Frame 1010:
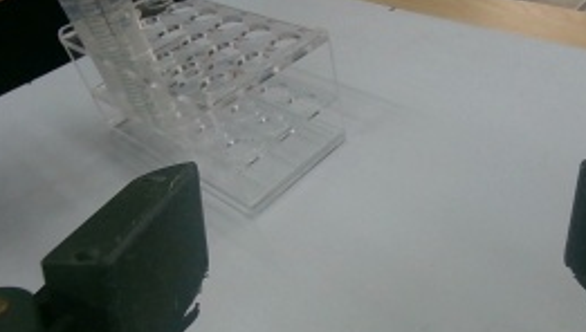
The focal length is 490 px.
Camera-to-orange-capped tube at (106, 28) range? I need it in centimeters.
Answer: Its depth is about 28.1 cm.
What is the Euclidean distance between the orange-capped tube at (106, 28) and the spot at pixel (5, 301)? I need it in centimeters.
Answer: 24.0 cm
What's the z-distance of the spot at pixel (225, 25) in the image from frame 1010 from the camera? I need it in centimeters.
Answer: It's 29.8 cm away.
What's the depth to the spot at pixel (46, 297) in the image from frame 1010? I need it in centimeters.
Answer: It's 7.2 cm away.
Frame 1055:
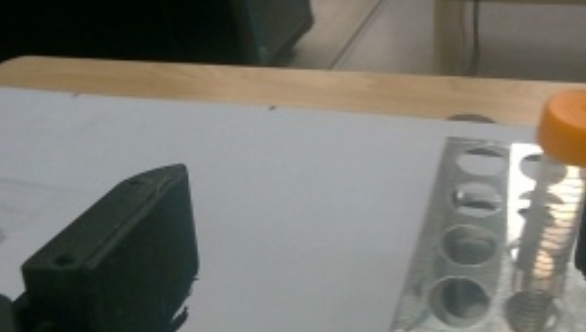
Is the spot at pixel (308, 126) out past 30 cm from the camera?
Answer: yes
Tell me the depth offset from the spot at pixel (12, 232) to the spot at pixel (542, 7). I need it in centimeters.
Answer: Depth difference is 173.5 cm.
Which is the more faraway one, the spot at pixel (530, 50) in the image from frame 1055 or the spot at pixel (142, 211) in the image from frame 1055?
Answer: The spot at pixel (530, 50) in the image from frame 1055 is further away.
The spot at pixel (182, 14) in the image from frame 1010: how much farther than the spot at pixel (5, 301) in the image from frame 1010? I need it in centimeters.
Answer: 24.7 cm, approximately.
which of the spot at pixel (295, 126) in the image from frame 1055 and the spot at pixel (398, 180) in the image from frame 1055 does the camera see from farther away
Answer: Farther: the spot at pixel (295, 126) in the image from frame 1055
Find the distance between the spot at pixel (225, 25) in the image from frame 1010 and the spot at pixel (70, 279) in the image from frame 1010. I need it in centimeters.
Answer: My estimate is 24.9 cm.
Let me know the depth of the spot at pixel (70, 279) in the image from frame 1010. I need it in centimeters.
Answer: About 6.9 cm.
